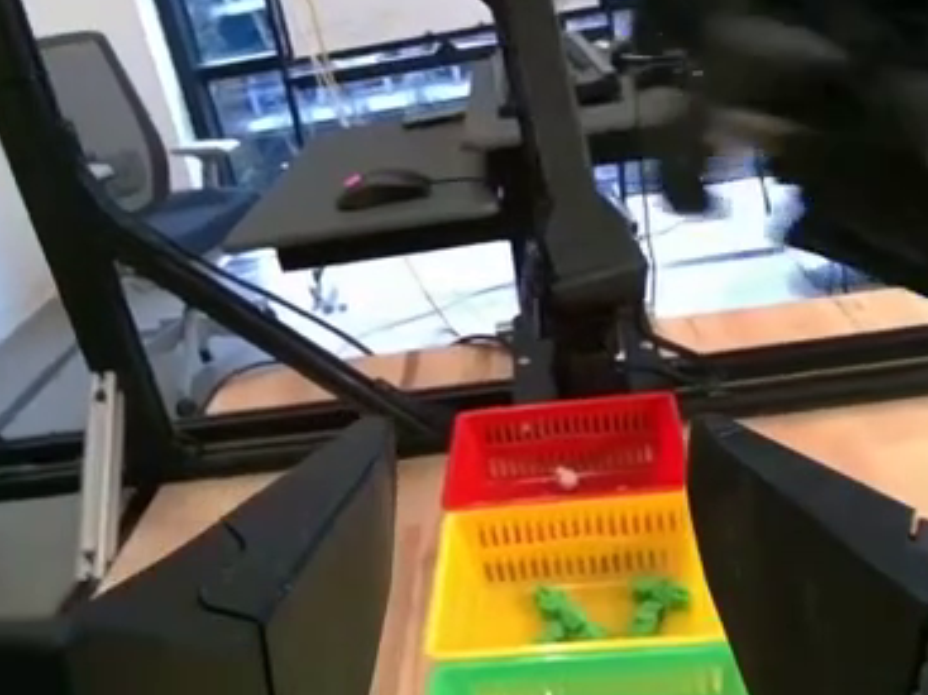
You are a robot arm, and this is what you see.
Prompt: If you want to line up with the yellow tray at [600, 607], is it a left or a right move?
Response: right

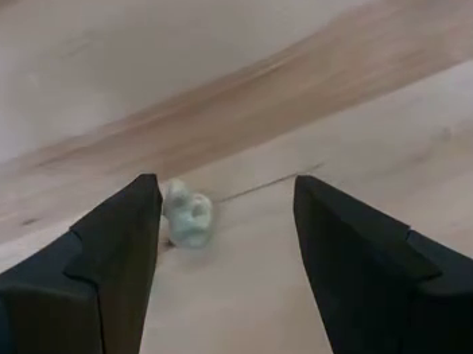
Prompt: If you want to line up with the pale grey trinket, is it a left or a right move?
Response: left

